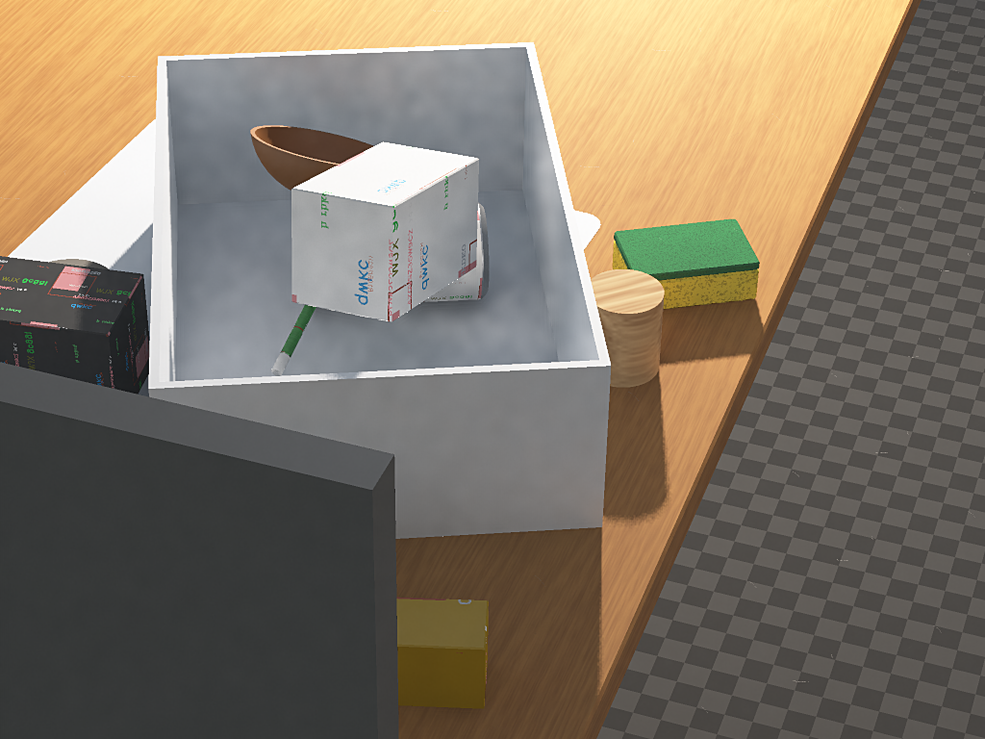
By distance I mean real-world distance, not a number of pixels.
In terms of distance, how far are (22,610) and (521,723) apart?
1.486 feet

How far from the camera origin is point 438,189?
1.420 metres

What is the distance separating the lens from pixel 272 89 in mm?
1613

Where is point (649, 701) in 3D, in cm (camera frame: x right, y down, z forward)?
(15.0, 31.7, 221.6)

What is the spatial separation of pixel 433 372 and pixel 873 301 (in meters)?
1.533

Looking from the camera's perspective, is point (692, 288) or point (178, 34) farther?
point (178, 34)

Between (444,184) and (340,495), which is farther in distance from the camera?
(444,184)

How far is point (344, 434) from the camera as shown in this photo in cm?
132.6

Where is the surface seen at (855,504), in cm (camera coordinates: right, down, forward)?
(38.4, 14.3, 245.6)

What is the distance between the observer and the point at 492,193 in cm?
167.8

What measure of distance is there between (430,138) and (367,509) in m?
0.906

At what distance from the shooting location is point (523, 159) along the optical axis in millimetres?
1666

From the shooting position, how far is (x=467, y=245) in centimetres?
147.5

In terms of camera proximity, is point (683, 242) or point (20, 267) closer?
point (20, 267)

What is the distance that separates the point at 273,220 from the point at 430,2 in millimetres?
355

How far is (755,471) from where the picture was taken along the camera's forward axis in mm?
2499

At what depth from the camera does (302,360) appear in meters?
1.513
